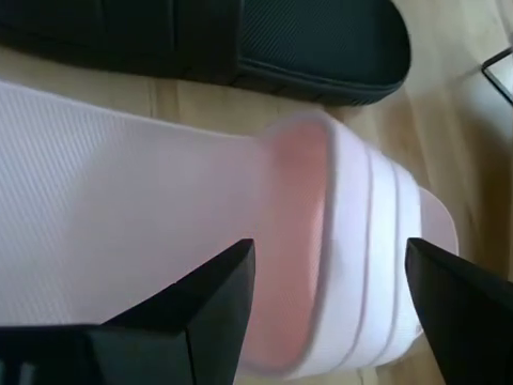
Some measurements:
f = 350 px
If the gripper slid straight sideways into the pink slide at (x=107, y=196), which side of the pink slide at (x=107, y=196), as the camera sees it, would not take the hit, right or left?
left

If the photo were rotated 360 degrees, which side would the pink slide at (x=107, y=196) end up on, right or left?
left

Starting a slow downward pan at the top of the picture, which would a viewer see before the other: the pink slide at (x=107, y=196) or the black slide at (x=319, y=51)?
the black slide

